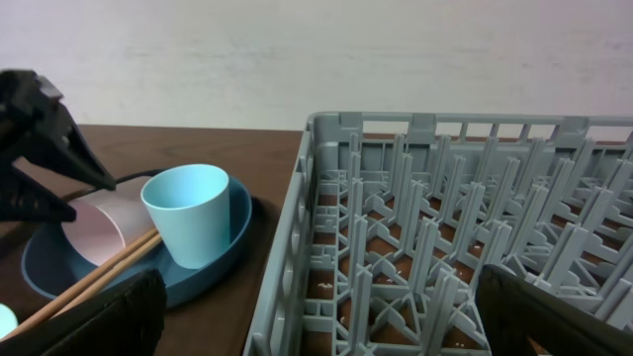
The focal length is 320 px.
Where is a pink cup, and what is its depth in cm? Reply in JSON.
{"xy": [113, 222], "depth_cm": 29.4}
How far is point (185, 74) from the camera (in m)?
0.589
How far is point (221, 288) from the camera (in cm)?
30.0
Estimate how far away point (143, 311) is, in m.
0.087
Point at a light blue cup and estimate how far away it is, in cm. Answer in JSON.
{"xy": [185, 192], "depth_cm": 31.6}
